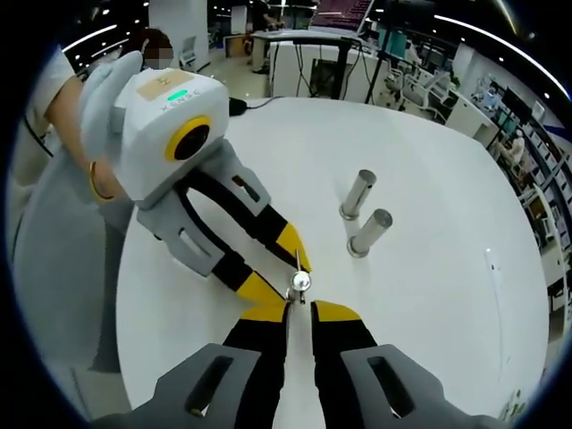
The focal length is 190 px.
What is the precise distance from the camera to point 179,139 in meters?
0.065

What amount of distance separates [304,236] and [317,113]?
0.956 ft

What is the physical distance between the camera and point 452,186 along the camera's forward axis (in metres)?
0.286

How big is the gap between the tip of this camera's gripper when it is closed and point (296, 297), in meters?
0.044

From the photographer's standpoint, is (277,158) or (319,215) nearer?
(319,215)

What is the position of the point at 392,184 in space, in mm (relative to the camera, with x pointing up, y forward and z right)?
(53, 263, 152)

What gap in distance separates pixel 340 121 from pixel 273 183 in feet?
0.724

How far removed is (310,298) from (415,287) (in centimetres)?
12.7

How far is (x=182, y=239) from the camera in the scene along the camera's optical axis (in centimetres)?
10.9

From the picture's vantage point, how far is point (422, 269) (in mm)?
192

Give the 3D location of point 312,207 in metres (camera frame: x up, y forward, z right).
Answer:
(0.013, 0.228, 0.021)

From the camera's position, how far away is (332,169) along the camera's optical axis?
26.7cm

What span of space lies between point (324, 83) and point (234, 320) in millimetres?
2336

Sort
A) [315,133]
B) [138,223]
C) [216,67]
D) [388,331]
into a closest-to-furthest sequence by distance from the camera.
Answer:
1. [388,331]
2. [138,223]
3. [315,133]
4. [216,67]

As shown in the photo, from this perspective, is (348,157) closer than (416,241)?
No

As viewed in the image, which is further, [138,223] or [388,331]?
[138,223]

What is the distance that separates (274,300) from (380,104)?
2.655m

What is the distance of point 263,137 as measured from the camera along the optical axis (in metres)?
0.297

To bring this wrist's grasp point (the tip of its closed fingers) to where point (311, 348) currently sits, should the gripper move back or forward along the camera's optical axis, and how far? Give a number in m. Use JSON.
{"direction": "forward", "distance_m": 0.020}

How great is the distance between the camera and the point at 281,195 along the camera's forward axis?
23.5cm

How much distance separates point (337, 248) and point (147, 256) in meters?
0.225

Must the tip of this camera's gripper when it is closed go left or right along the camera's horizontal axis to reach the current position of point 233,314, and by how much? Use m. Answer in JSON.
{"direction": "left", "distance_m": 0.062}

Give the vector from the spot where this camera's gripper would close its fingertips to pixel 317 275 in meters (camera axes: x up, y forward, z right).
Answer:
(0.004, 0.059, 0.019)

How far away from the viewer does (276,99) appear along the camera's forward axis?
1.270 feet

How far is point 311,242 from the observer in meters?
0.204

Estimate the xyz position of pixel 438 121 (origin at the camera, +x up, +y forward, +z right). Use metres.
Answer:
(1.794, 2.387, 2.640)

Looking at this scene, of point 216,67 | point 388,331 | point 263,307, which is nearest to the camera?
point 263,307
